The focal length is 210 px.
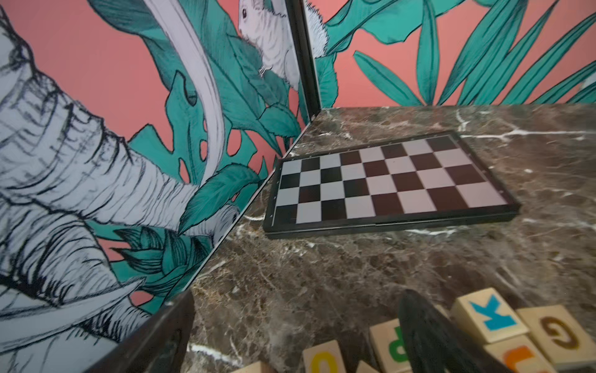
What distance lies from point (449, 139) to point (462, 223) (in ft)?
0.426

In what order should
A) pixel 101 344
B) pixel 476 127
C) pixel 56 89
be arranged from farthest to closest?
pixel 476 127 → pixel 101 344 → pixel 56 89

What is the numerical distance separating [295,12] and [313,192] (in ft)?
1.234

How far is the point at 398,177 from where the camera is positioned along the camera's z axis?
0.914 ft

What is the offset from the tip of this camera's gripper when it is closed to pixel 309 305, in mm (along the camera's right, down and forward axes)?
(16, 71, 123)

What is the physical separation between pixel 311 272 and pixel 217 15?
35.0 centimetres

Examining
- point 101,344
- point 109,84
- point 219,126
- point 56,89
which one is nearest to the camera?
point 56,89

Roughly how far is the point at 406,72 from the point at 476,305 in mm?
426

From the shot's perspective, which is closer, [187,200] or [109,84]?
[109,84]

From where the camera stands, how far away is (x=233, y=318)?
228 millimetres

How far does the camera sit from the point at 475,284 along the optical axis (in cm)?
19.6

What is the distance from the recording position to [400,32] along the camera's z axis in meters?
0.408

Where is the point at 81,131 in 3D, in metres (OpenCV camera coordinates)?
(-0.196, -0.043, 0.192)

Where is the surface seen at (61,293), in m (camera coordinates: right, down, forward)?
(-0.217, 0.098, 0.194)

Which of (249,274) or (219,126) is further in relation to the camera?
(219,126)

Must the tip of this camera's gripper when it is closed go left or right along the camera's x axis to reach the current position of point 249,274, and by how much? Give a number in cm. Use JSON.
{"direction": "left", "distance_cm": 5.6}

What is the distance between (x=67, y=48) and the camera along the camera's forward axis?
178mm

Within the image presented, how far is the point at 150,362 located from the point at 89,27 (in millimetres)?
260

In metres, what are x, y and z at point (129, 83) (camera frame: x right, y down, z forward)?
(-0.173, -0.096, 0.219)

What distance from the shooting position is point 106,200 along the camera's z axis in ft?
0.703

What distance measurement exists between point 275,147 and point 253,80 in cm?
13.6

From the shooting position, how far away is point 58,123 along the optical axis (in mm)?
179

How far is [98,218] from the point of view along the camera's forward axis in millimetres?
211

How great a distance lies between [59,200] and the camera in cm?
18.5

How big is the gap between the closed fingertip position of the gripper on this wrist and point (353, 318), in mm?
139

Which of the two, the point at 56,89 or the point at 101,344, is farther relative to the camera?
the point at 101,344

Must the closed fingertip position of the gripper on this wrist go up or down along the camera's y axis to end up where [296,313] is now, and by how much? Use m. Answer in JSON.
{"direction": "down", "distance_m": 0.077}
